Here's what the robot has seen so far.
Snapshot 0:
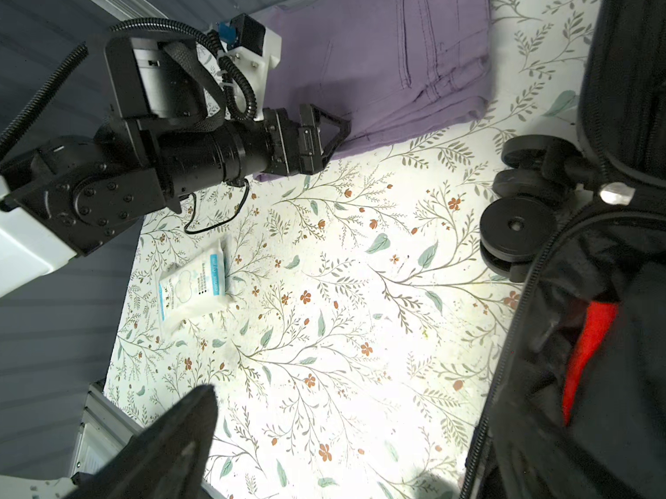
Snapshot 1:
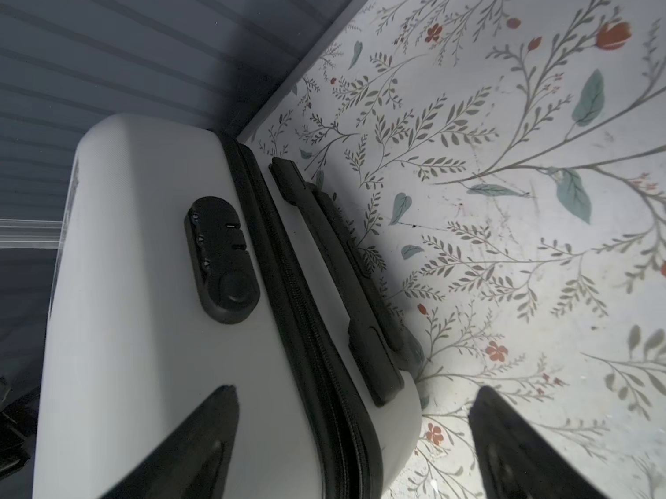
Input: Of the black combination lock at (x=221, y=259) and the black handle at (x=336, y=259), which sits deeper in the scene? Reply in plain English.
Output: Of the black combination lock at (x=221, y=259) and the black handle at (x=336, y=259), the one sitting further away is the black handle.
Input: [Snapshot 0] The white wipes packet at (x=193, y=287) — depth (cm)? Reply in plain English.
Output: The camera is separated from the white wipes packet at (x=193, y=287) by 45.6 cm.
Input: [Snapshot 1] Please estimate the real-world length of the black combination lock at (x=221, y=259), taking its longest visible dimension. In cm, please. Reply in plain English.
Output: The real-world length of the black combination lock at (x=221, y=259) comes to approximately 8.2 cm.
